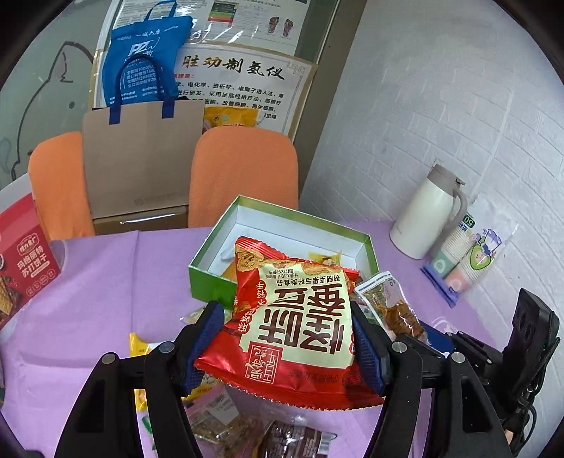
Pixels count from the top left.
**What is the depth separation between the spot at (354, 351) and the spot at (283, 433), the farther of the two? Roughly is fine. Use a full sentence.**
Taking the spot at (354, 351) as the reference, the spot at (283, 433) is farther away by 3 inches.

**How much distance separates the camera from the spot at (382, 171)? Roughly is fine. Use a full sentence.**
The camera is separated from the spot at (382, 171) by 28 inches.

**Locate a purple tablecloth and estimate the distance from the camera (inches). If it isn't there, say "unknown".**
(106, 282), 10 inches

